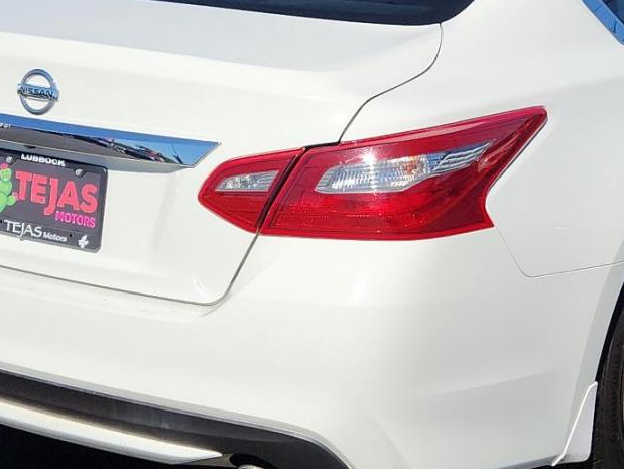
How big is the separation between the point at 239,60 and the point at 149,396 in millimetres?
716

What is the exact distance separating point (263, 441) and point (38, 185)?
737 millimetres

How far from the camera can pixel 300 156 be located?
3.12 metres

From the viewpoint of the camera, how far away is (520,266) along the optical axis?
3.28 m

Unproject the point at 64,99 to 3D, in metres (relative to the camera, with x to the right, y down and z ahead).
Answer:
(-0.52, -0.28, 3.32)

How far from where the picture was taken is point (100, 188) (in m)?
3.31

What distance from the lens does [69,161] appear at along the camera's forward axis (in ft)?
11.0

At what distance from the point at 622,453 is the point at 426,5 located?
3.78 ft

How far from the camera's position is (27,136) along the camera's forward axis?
132 inches

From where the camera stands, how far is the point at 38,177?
3.40 meters

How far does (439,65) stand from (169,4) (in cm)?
75

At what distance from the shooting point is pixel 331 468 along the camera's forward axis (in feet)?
10.6

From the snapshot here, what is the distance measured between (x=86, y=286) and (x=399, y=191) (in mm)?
712

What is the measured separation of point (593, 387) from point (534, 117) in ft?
2.12

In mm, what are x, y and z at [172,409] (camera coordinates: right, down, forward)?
(-282, 356, 3252)

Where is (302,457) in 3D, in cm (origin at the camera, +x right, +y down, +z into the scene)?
(-2, 45, 321)

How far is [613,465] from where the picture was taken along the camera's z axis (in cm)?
372

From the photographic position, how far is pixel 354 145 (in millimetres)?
3116
